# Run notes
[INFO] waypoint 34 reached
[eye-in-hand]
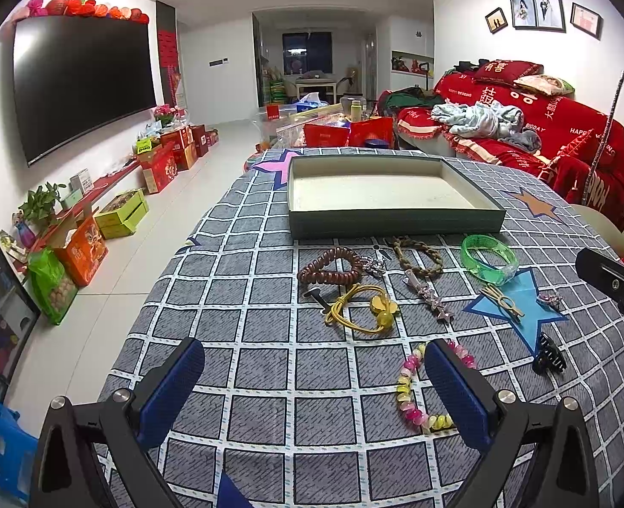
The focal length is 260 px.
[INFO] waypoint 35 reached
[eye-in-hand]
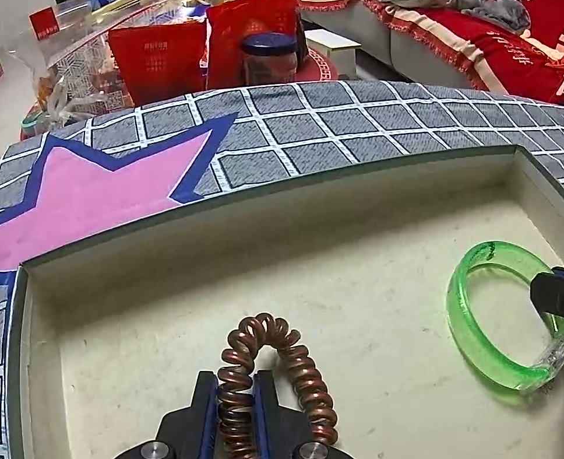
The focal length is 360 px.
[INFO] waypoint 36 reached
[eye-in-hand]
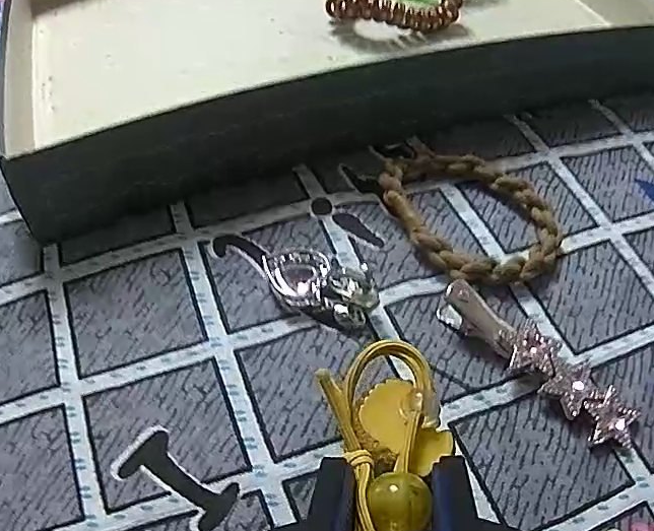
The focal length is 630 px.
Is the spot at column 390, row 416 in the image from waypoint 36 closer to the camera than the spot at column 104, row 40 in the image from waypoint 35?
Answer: yes
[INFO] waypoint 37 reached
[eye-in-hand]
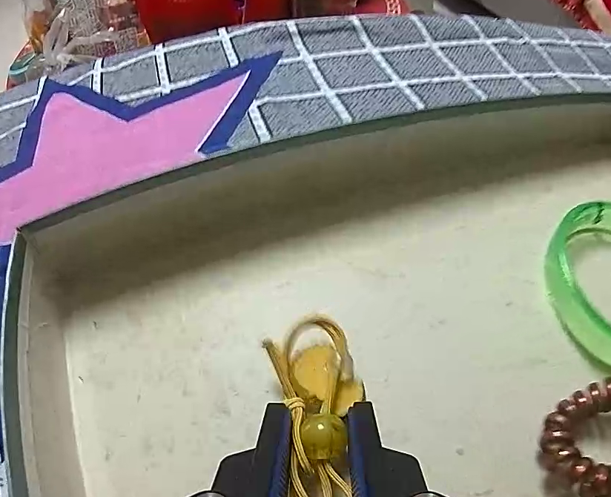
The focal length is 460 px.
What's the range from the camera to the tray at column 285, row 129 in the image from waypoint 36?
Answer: 19.6 cm
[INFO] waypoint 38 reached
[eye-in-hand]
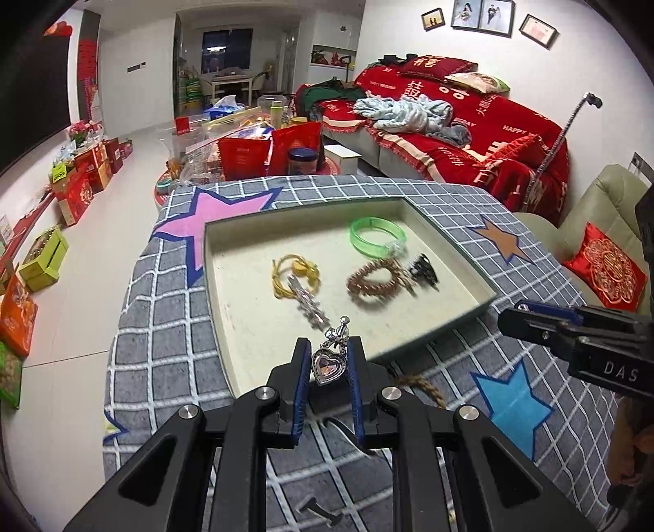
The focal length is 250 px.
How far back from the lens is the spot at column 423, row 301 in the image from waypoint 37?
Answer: 15.1 cm
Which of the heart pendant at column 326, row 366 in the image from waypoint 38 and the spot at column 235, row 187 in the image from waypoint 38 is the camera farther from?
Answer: the spot at column 235, row 187 in the image from waypoint 38
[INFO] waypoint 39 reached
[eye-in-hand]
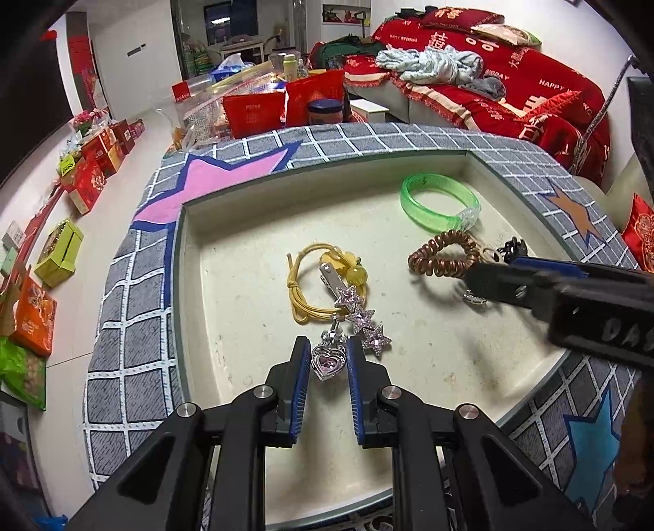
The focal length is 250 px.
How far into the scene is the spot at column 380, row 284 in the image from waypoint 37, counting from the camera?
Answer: 15.6 cm
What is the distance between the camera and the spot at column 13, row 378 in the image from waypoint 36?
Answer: 15.7 cm
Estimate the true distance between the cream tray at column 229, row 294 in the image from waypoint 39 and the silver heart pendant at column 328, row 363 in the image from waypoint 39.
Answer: 8.0 cm
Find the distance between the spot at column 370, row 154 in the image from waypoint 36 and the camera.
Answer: 21.3 cm
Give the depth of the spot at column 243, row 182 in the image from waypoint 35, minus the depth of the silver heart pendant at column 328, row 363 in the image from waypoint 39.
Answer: 8.2 cm
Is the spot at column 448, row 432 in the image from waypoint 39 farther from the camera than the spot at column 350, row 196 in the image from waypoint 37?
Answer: no
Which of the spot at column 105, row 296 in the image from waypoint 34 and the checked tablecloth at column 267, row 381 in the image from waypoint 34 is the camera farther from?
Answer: the spot at column 105, row 296 in the image from waypoint 34
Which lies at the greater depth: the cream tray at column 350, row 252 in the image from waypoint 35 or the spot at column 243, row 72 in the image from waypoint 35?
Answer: the spot at column 243, row 72 in the image from waypoint 35
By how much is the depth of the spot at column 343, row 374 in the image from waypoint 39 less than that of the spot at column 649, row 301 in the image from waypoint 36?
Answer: 4.3 cm
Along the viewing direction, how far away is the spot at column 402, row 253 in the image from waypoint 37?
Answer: 16.4 cm
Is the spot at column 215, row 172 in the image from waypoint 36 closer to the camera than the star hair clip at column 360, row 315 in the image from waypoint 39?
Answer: no
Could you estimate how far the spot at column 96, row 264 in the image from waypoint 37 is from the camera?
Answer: 15.2 cm
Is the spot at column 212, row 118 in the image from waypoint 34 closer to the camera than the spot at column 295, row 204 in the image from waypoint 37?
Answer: no
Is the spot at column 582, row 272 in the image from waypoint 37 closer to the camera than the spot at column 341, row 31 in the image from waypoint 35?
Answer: yes
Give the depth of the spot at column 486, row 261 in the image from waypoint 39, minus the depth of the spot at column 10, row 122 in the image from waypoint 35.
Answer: -133.7 cm
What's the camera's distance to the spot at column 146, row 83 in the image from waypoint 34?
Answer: 194.3 cm
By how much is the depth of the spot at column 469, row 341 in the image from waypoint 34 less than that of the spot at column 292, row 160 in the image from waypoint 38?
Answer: 51.6 cm
